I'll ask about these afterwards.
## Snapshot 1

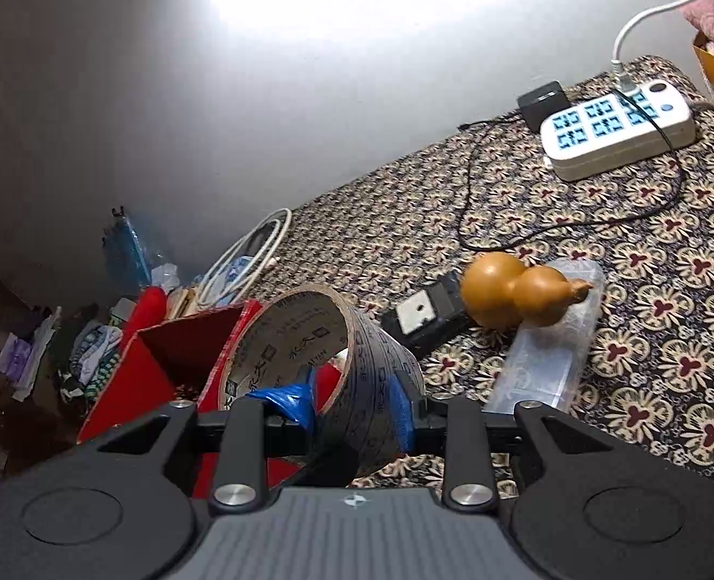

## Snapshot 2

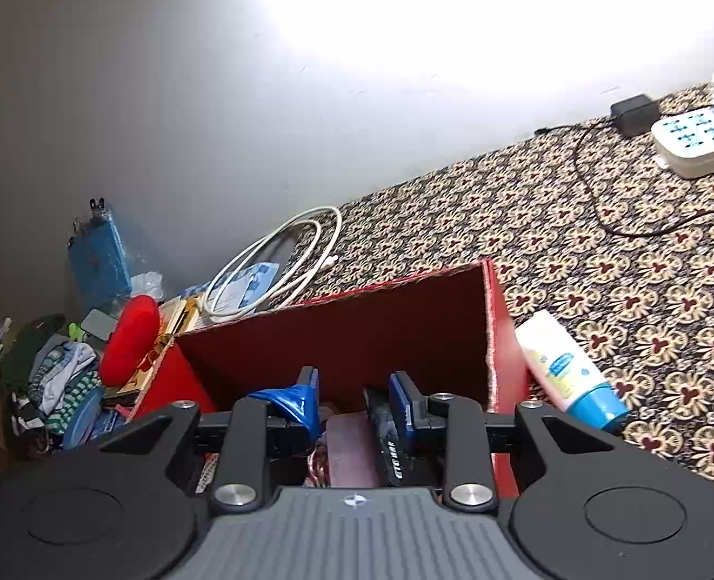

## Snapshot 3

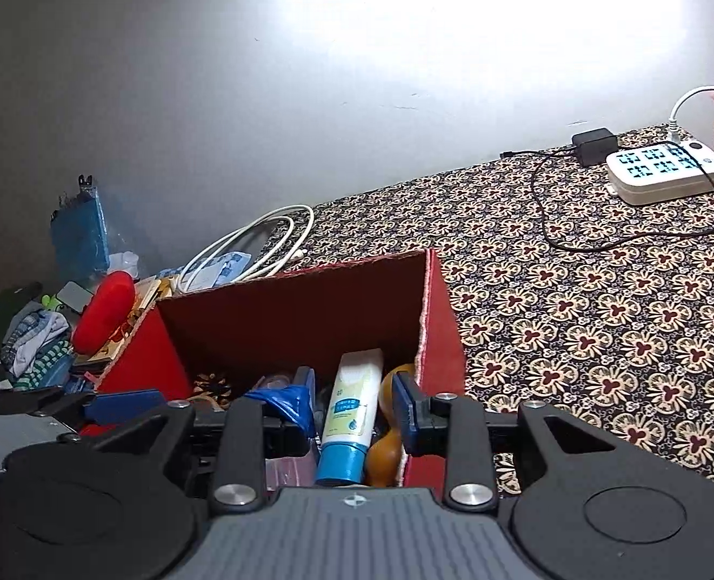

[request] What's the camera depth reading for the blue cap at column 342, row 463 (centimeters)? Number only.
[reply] 26.5
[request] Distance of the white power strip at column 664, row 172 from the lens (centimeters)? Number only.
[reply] 37.1
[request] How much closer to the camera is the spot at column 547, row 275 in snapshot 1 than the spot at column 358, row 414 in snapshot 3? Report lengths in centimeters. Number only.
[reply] 5.9
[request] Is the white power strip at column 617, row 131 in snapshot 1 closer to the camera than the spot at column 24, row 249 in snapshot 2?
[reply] Yes.
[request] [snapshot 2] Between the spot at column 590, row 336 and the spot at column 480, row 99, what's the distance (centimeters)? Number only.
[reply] 39.2
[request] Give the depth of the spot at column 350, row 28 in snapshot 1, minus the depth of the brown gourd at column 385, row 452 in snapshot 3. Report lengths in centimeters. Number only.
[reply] 22.2
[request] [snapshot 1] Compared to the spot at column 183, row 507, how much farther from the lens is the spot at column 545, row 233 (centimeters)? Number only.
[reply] 28.9
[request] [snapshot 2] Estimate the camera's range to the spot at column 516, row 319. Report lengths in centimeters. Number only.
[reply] 33.5
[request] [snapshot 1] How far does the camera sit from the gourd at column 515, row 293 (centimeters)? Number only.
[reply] 25.1
